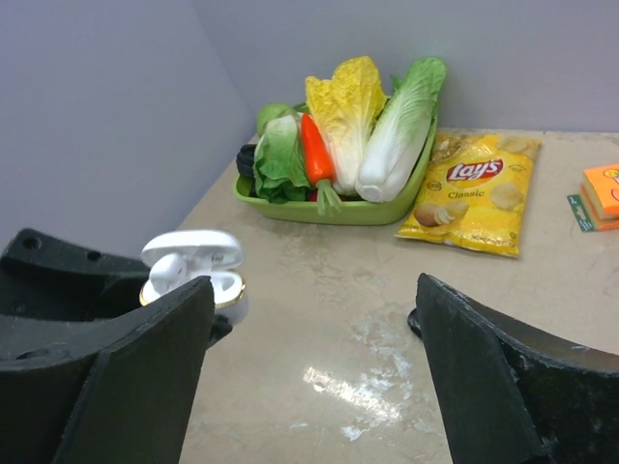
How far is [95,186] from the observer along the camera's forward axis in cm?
71.3

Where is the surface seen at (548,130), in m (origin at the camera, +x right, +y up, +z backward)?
(0.389, 0.181, -0.632)

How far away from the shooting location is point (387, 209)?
575 mm

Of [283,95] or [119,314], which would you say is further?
[283,95]

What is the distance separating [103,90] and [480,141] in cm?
67.8

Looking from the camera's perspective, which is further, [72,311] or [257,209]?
[257,209]

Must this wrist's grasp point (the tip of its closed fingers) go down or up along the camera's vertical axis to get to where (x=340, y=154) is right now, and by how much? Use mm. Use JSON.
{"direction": "up", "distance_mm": 146}

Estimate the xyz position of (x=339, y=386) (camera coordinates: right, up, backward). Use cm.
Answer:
(2.9, -19.1, -48.9)

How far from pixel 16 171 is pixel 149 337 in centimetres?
69.7

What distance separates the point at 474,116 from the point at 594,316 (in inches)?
15.76

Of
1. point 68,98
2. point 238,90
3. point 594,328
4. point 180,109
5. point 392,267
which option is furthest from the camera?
point 238,90

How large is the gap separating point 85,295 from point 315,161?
0.42 metres

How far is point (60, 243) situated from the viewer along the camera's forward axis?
0.696 ft

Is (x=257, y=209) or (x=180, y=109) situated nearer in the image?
(x=257, y=209)

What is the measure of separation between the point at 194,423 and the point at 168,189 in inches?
19.99

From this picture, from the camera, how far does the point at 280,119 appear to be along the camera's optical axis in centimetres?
65.7

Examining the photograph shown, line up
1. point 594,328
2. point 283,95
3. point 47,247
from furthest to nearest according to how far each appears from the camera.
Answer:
point 283,95, point 594,328, point 47,247

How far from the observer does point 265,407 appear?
506 mm

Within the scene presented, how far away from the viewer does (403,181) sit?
52.5 cm

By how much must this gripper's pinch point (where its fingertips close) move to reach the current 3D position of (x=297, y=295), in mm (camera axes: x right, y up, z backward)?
(-30, -73, -454)

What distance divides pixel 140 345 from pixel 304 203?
52.8 cm

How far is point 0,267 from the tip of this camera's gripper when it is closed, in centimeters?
17.1

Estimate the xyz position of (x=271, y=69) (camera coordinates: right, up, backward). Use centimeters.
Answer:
(-10.2, 37.5, -84.1)

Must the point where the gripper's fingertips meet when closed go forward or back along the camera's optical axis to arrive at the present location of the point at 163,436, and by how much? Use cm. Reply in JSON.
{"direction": "back", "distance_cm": 4.8}

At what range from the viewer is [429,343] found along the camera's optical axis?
0.13 m

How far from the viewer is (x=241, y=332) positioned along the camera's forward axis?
59.7 centimetres

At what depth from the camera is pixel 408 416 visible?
1.435 feet
